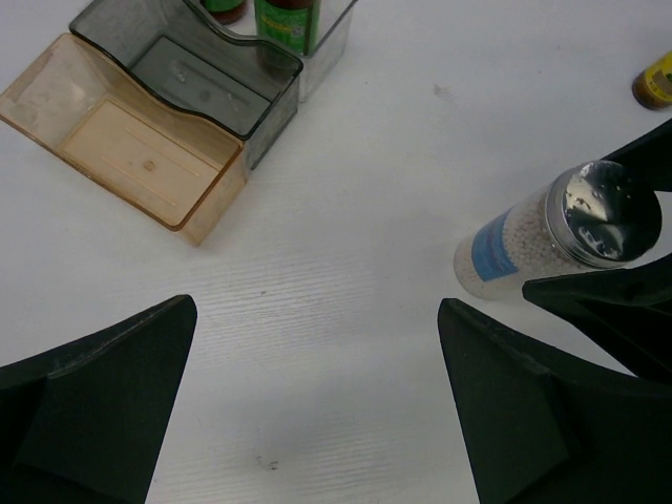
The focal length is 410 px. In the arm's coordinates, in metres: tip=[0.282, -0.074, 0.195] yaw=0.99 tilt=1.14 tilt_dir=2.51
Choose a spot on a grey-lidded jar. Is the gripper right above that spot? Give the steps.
Grey-lidded jar: at (595, 219)
Spot straight below the gripper: (298, 338)
Error right in the picture: about 0.142 m
Error up in the picture: about 0.050 m
Picture right, in the arm's axes = (cos(yaw), sin(yaw)) = (cos(0.99), sin(0.99)) = (0.549, 0.836)
Picture up, in the arm's axes = (-sin(yaw), cos(yaw)) = (-0.836, 0.549)
Move = error right * picture right + error up * picture up = 0.142 * (0.549, 0.836) + 0.050 * (-0.836, 0.549) = (0.036, 0.146) m
New position = tip + move = (0.282, -0.074) + (0.036, 0.146) = (0.318, 0.072) m
Length of the move = sqrt(0.036^2 + 0.146^2) = 0.150 m
Lined up (within 0.02 m)? 0.150 >= 0.02, so no
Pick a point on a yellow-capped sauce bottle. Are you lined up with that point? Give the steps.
Yellow-capped sauce bottle: at (652, 86)
Spot straight below the gripper: (298, 338)
Error right in the picture: about 0.329 m
Error up in the picture: about 0.237 m
Picture right, in the arm's axes = (cos(yaw), sin(yaw)) = (cos(0.99), sin(0.99)) = (0.549, 0.836)
Picture up, in the arm's axes = (-sin(yaw), cos(yaw)) = (-0.836, 0.549)
Move = error right * picture right + error up * picture up = 0.329 * (0.549, 0.836) + 0.237 * (-0.836, 0.549) = (-0.018, 0.405) m
New position = tip + move = (0.282, -0.074) + (-0.018, 0.405) = (0.264, 0.331) m
Length of the move = sqrt((-0.018)^2 + 0.405^2) = 0.405 m
Lined up (within 0.02 m)? 0.405 >= 0.02, so no
